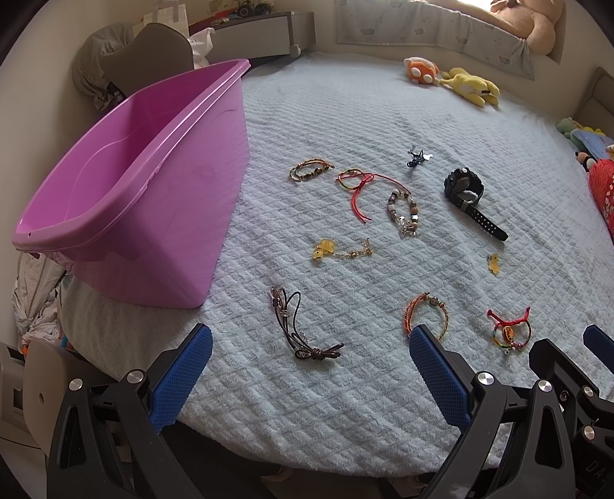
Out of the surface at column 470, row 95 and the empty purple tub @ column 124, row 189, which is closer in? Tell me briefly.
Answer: The empty purple tub @ column 124, row 189 is closer.
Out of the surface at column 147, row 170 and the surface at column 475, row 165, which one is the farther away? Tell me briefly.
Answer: Looks like the surface at column 475, row 165.
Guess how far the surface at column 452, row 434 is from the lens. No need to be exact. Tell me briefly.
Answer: Close to 158 millimeters.
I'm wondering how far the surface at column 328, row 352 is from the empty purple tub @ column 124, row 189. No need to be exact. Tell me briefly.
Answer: Just about 210 millimeters.
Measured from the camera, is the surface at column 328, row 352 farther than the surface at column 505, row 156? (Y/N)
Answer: N
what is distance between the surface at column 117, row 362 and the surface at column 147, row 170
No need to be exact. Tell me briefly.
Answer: 264 millimeters
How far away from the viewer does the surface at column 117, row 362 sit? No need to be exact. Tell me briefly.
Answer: Roughly 220 millimeters.
